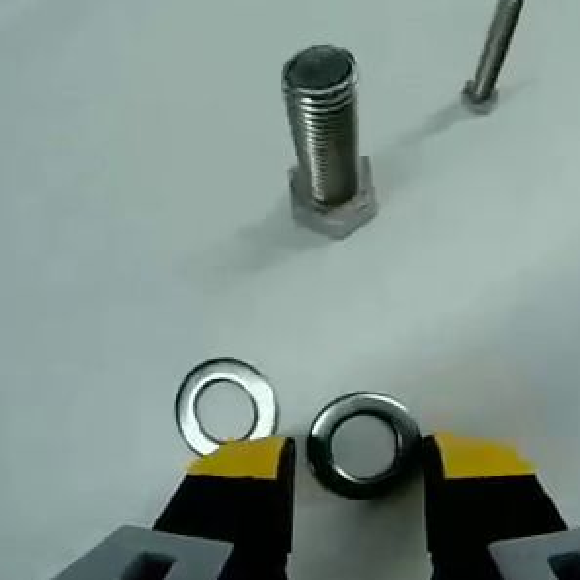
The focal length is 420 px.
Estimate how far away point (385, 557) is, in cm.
11.0
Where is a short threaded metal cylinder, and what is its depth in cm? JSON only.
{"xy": [321, 75], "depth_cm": 9.0}
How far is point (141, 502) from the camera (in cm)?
11.5
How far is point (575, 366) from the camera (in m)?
0.129
